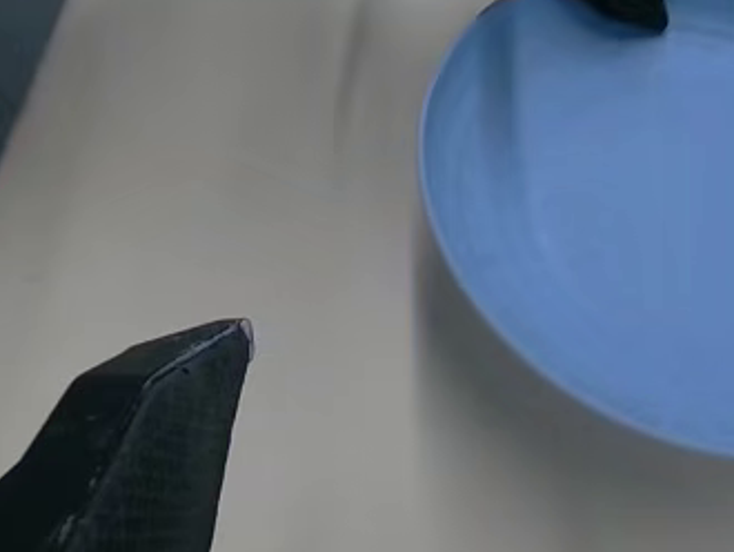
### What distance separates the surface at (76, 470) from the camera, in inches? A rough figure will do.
3 inches

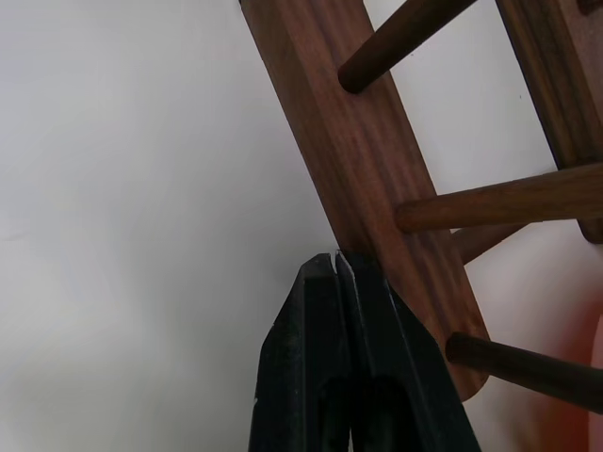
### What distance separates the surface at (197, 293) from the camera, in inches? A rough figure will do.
4 inches

